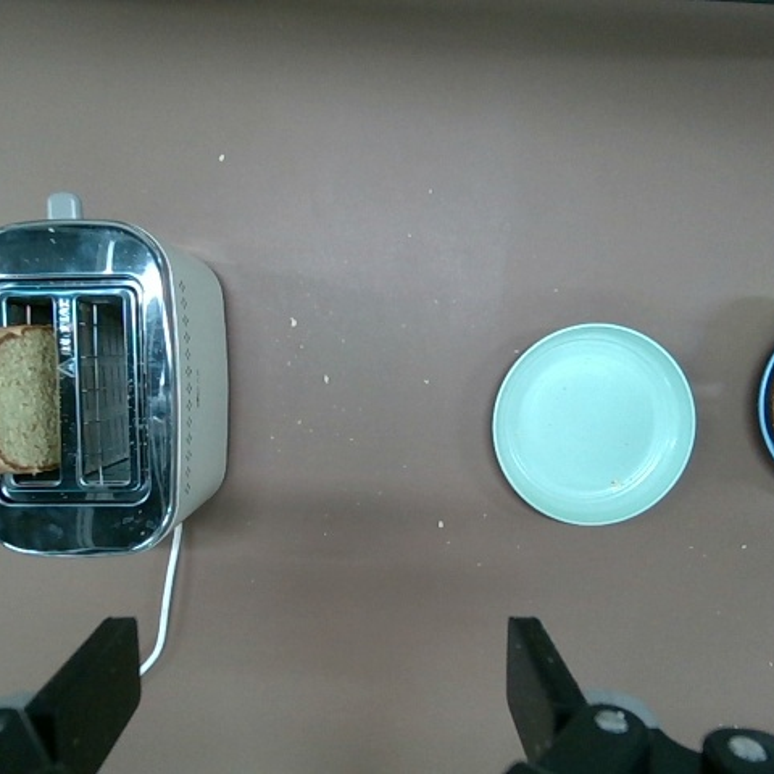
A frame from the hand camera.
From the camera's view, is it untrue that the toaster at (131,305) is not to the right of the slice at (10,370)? yes
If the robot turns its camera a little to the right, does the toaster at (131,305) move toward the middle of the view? no
